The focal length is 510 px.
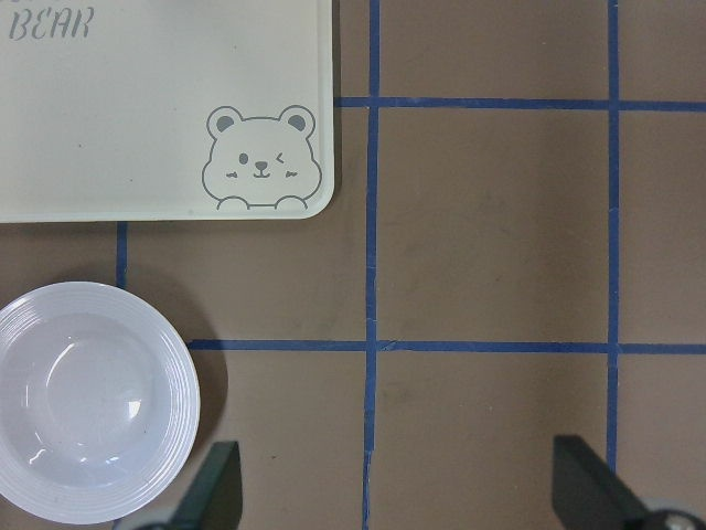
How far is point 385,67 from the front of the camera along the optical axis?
0.507 m

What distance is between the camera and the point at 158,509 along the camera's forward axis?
0.510m

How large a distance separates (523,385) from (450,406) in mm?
75

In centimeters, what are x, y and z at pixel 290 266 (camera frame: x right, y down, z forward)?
(-6.4, 0.2, 50.7)

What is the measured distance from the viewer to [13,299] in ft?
1.673

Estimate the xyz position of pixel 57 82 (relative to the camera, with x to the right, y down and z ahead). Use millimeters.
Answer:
(-293, -180, 503)

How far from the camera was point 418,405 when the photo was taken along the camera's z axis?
50.8cm

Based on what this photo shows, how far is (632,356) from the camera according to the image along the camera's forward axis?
1.666 ft

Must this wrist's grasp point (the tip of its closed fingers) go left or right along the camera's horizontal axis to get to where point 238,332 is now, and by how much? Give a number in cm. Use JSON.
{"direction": "left", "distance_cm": 12.7}

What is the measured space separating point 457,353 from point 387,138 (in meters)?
0.224

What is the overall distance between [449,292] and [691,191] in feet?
0.854

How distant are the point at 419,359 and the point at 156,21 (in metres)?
0.422

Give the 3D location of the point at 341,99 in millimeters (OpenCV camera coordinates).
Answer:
(-14, -163, 506)

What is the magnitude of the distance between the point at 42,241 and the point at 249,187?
21.3cm

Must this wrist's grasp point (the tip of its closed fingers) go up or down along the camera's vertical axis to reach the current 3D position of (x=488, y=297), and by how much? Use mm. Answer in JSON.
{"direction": "up", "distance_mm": 25}

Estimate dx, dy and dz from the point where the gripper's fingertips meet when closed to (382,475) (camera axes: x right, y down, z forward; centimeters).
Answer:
(1.5, 15.0, 34.7)

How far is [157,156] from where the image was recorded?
0.504 meters

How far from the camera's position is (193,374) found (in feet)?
1.564

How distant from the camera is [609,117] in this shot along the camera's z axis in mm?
508

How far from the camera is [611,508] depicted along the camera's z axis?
11.2 cm

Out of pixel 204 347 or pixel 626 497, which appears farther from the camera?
pixel 204 347

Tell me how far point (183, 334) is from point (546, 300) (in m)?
0.361

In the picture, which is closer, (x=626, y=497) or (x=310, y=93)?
(x=626, y=497)

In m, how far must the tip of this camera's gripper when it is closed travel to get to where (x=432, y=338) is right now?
0.354
